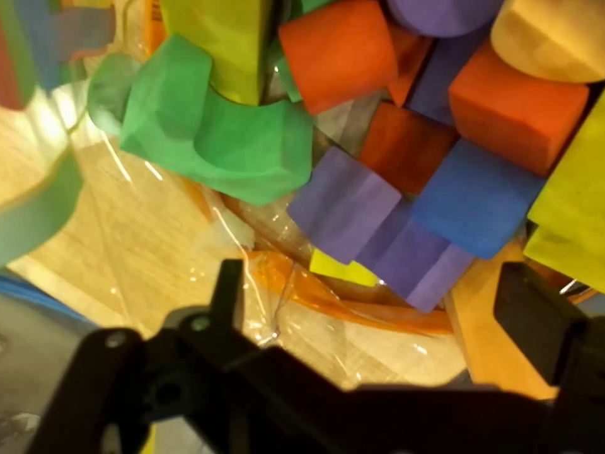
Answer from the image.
How far would I have to move to get from the green block at pixel column 216, row 145 to the blue block at pixel column 478, row 198 in a straight line in centimeters? Round it.
11cm
How far would I have to move to get from the point at column 251, row 38 to the point at column 257, row 355 in a straight line in centimeters? Round it.
12cm
How far would I have to move to get from the point at column 599, row 180 to the purple block at pixel column 345, row 205 in a straight line in centimeters? Round it.
9cm
How far would I have to move to get from the point at column 83, row 236 to the point at column 333, row 412 in a straight line in centimeters? Round it.
24cm
How far would I have to move to get from the point at column 493, row 321 to the point at column 60, row 55 in a straight line in centimeters? Round it.
21cm
Is it the case that the green block at pixel column 216, row 145 lies farther from the camera than the point at column 599, row 180? Answer yes or no.
yes
How far is the blue block at pixel column 478, row 198 from where the picture was taken in centimeters? Round it.
18cm
Let me know the depth of the purple block at pixel column 345, row 205. Report lengths in centimeters. Round it.
18cm
